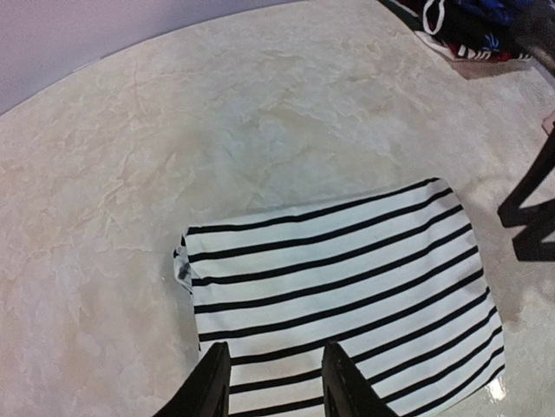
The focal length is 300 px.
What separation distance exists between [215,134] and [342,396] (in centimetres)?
24.6

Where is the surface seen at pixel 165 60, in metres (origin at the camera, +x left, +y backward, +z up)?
(0.134, -0.313, 0.174)

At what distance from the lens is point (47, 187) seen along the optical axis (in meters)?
0.24

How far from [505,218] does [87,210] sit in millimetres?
333

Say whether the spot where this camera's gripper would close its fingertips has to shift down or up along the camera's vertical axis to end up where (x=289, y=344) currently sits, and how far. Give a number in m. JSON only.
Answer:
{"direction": "down", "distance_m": 0.037}

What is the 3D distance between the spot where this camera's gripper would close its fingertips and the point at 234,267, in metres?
0.10

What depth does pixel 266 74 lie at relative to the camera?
12.01 inches

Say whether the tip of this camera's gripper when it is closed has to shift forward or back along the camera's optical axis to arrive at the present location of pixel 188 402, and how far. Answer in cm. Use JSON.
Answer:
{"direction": "back", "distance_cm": 3.5}

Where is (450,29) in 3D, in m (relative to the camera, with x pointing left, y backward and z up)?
(-0.239, -0.306, 0.239)

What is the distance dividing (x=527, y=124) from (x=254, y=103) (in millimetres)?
388

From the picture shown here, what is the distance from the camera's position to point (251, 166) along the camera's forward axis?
10.09 inches

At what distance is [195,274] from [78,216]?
0.454ft

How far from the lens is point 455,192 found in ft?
0.84

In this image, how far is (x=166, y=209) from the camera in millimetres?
237

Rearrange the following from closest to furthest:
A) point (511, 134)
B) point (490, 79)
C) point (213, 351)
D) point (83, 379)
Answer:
1. point (213, 351)
2. point (83, 379)
3. point (511, 134)
4. point (490, 79)

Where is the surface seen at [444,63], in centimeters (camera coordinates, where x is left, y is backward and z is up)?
(-24.0, -34.1, 19.9)

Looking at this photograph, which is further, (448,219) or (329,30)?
(329,30)

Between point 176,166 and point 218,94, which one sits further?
point 218,94

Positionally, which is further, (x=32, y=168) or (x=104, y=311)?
(x=32, y=168)

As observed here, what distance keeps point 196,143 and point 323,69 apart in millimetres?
168

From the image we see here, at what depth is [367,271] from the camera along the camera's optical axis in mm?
206

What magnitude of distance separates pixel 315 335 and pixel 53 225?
249 millimetres

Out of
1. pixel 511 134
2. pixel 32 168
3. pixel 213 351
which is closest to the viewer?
pixel 213 351

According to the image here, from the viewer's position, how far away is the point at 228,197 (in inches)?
9.58

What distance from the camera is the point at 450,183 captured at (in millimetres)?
259

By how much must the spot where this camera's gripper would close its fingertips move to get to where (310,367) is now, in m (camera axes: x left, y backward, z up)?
(-0.022, -0.074, -0.050)

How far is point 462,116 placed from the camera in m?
0.30
